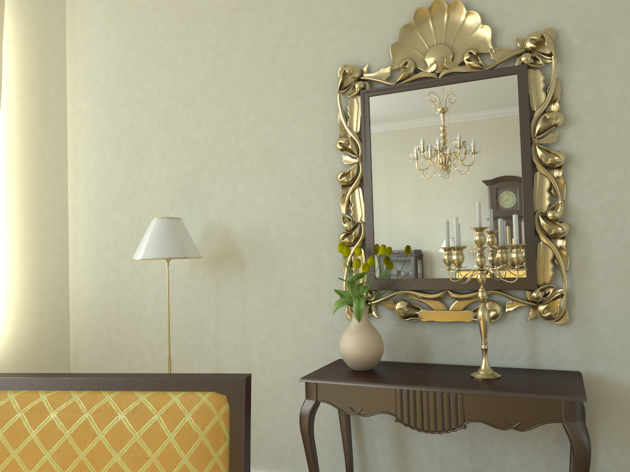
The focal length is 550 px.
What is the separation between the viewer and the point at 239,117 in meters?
3.22

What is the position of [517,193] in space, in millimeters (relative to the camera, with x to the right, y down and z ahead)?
(940, -196, 2537)

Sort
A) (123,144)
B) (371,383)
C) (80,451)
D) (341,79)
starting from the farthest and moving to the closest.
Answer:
(123,144), (341,79), (371,383), (80,451)

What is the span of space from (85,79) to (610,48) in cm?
318

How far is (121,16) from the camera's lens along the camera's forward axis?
361 cm

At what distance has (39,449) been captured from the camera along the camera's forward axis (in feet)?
3.34

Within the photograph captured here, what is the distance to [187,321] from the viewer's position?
3.34m

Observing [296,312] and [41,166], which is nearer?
[296,312]

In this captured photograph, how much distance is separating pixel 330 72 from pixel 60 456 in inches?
95.9

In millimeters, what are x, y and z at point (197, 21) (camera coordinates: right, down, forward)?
(-726, -1322, 3363)

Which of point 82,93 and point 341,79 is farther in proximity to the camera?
point 82,93

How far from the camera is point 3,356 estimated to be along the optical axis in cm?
359

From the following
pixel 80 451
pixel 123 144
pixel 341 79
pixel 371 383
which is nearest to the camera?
pixel 80 451

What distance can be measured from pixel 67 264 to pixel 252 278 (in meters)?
1.47

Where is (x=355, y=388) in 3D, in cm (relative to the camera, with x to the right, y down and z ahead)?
(18, 65, 234)

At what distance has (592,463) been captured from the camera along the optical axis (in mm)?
2429

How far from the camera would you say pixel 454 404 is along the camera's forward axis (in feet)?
7.09

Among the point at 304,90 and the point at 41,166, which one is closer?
the point at 304,90

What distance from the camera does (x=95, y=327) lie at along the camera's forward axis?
3.64m

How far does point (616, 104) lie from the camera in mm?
2424

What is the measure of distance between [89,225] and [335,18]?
6.90 feet

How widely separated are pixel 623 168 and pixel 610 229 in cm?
27

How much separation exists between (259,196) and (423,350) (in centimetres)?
125
